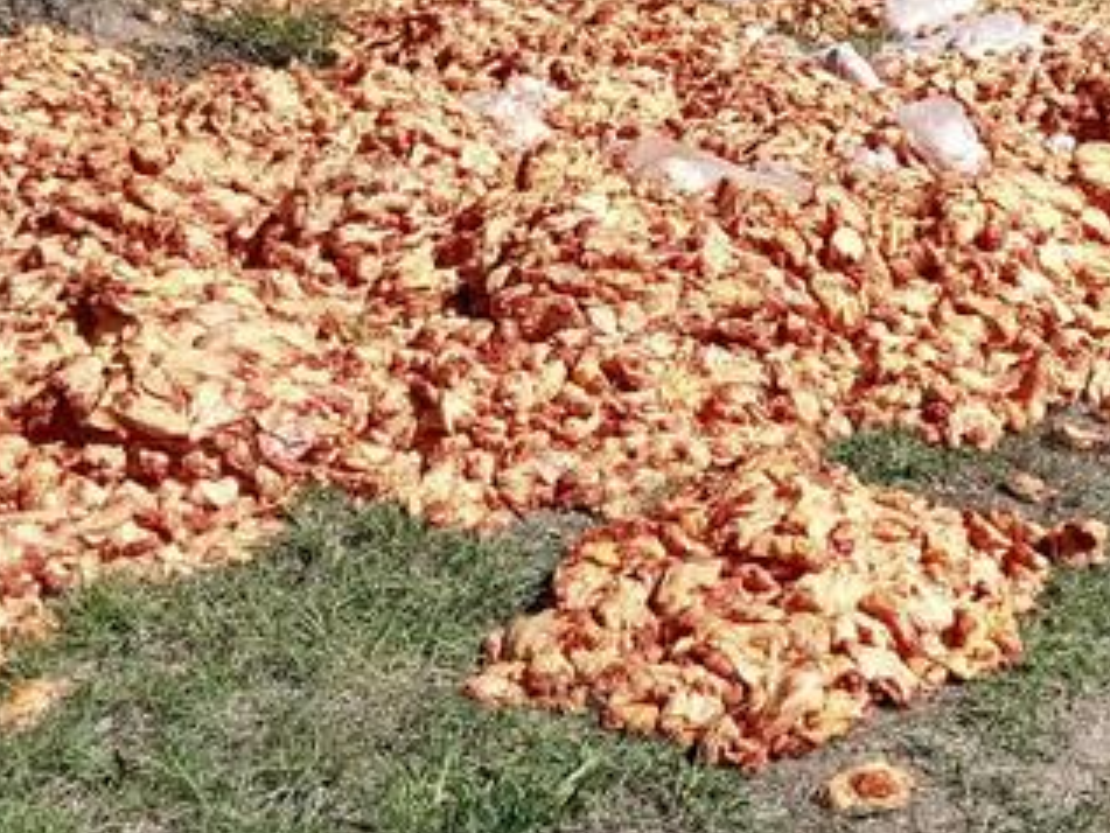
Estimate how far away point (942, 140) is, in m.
4.752
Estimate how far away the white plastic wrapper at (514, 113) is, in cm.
488.5
